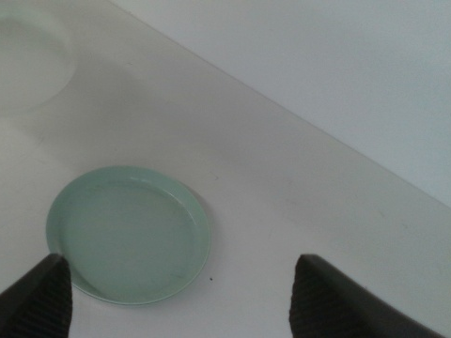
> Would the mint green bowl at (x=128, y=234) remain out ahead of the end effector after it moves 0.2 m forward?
yes
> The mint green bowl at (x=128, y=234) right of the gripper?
no
